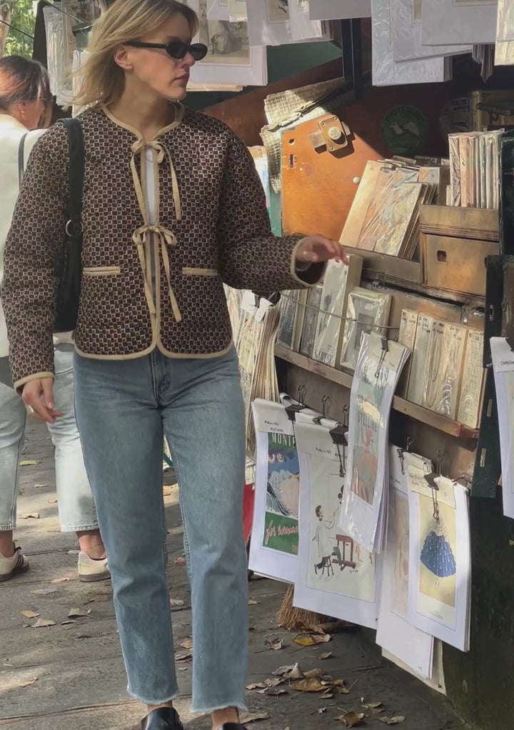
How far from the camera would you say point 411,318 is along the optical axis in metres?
3.15

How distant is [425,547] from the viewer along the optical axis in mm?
3045

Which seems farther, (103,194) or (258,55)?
(258,55)

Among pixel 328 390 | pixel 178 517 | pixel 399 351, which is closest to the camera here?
pixel 399 351

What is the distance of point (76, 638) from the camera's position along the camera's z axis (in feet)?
13.1

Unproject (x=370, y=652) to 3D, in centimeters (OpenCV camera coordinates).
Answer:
(37, 93, 366)

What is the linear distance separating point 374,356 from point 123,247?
931 millimetres

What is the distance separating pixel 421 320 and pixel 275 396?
100 cm

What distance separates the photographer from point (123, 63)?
2.69 metres

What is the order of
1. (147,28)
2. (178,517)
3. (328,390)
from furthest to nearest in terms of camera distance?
(178,517) > (328,390) > (147,28)

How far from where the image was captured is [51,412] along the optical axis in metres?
2.69

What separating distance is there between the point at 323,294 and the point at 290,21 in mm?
905

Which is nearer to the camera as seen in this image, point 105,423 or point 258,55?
point 105,423

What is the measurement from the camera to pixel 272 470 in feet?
12.6

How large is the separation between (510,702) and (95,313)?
4.70 ft

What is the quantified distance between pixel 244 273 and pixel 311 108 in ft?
5.33

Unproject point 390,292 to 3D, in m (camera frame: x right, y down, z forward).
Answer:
(0.40, -0.22, 3.36)

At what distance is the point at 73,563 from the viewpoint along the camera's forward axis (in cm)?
488

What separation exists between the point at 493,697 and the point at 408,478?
61cm

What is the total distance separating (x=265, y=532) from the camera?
3.89 meters

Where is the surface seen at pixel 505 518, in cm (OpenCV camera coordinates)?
(62, 38, 281)

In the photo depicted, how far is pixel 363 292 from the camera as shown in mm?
3445

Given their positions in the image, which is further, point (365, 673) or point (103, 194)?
point (365, 673)
